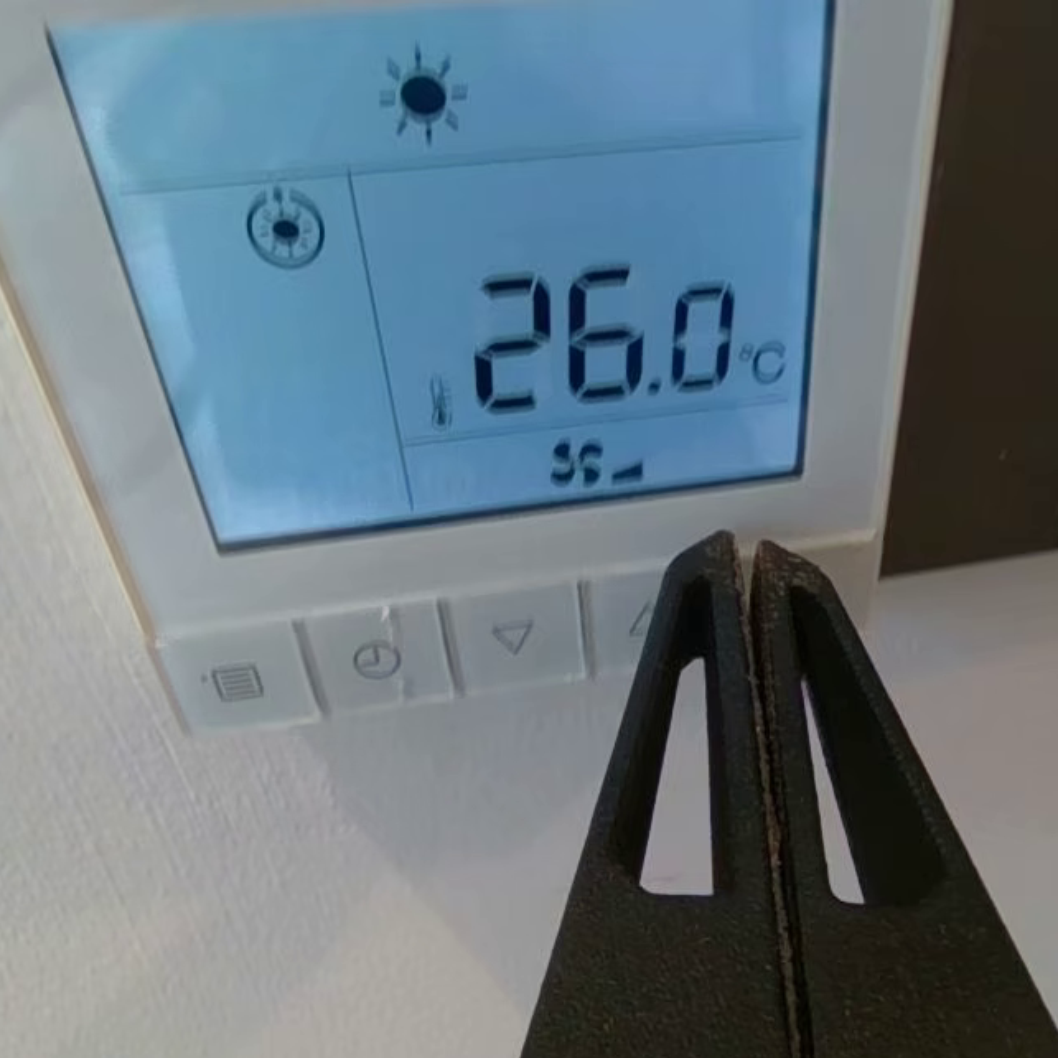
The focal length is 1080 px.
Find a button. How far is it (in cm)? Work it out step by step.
Pixel: (381, 661)
Endpoints: (315, 666), (444, 649)
Apparent size = √((444 - 315)² + (666 - 649)²) = 130 px
Physical size ≈ 1.5 cm
Depth = focal length · physical size / apparent size = 1080 · 1.5 / 130 = 12.5 cm
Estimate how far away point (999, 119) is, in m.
0.11
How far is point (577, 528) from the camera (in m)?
0.12
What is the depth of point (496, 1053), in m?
0.20
